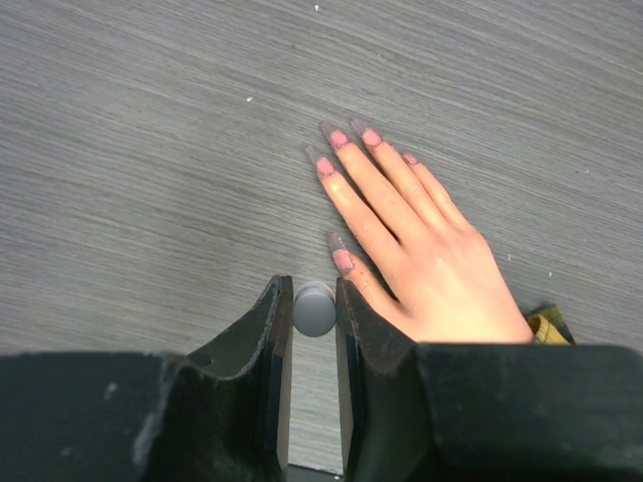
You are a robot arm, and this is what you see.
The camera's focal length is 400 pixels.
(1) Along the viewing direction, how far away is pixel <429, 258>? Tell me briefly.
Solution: The range from the camera to pixel <429, 258> is 9.1 inches.
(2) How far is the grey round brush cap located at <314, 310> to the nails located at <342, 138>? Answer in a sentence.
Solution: Going straight from the grey round brush cap located at <314, 310> to the nails located at <342, 138> covers 5.5 inches.
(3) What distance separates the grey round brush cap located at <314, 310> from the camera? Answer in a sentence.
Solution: The grey round brush cap located at <314, 310> appears at a camera distance of 5.2 inches.
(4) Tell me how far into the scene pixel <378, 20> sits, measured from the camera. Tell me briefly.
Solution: The depth of pixel <378, 20> is 10.0 inches.
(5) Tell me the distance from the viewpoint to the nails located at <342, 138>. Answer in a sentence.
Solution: In camera coordinates, the nails located at <342, 138> have a depth of 9.5 inches.
